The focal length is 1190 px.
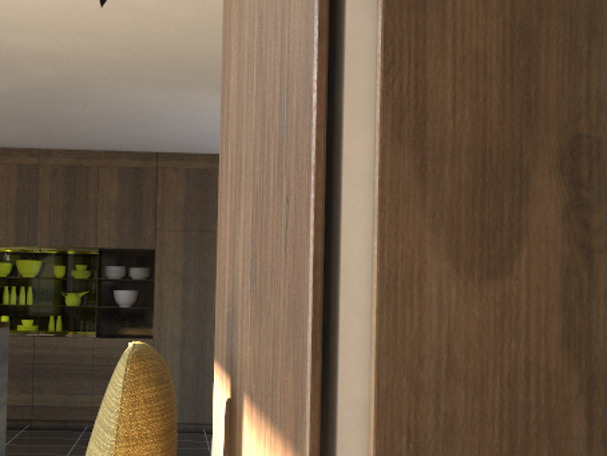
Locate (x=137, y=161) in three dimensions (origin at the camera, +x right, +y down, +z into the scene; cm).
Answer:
(-163, -65, 1155)

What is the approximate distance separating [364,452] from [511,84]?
0.40 metres

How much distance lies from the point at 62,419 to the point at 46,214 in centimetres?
199

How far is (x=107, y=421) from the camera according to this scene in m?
2.32

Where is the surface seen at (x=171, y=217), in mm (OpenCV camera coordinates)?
(-1291, -104, 11553)

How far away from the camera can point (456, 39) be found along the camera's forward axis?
1.21m

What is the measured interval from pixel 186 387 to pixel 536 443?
1044cm

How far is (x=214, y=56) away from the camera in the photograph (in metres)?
7.17

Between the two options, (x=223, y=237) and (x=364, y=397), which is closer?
(x=364, y=397)

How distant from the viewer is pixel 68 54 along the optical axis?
712cm

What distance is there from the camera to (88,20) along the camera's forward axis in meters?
6.29

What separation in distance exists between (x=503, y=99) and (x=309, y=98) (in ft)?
0.64

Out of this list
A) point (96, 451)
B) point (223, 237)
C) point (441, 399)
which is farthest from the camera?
point (223, 237)

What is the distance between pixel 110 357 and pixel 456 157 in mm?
10478

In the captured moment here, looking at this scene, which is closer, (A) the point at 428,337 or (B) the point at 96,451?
(A) the point at 428,337

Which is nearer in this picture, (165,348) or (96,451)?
(96,451)

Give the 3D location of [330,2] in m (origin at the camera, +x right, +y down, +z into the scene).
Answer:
(0.03, -0.25, 1.34)

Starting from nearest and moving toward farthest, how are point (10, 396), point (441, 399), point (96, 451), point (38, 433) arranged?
point (441, 399)
point (96, 451)
point (38, 433)
point (10, 396)

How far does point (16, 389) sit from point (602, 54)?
34.9ft

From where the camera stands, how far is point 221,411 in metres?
3.00

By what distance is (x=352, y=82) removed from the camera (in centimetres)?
122

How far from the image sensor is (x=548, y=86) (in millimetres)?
1218

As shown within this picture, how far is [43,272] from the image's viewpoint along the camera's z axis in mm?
11774
